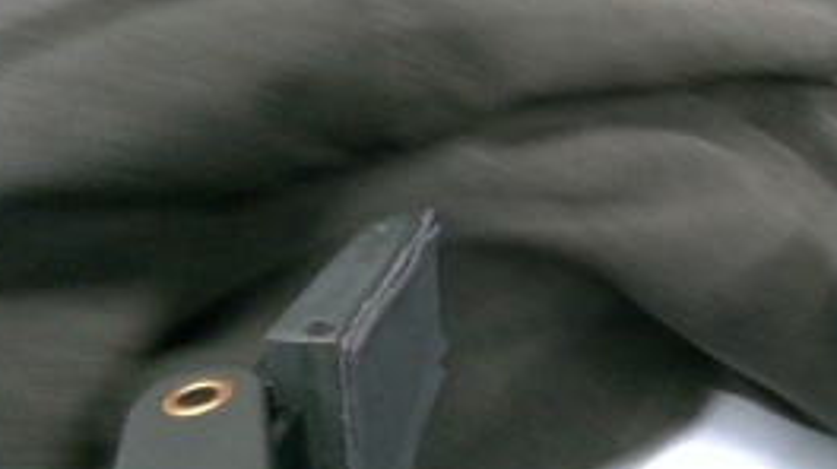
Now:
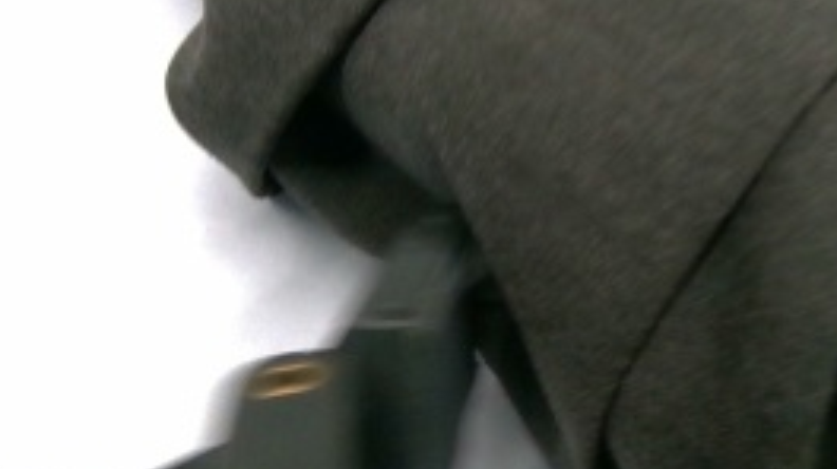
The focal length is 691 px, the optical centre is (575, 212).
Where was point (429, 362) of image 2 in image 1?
on the gripper
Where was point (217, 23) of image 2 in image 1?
out of view
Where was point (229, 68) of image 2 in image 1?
out of view
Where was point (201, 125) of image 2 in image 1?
out of view
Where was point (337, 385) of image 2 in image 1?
on the gripper
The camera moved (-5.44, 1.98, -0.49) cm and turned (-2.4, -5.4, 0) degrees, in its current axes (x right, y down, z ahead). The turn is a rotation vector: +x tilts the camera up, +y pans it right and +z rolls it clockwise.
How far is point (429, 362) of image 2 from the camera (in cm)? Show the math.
In image 1: it moves with the camera, so can't triangulate
Estimated depth ≈ 7.3 cm
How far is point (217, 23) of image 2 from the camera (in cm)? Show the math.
In image 1: out of view, so can't triangulate
Estimated depth ≈ 10.6 cm
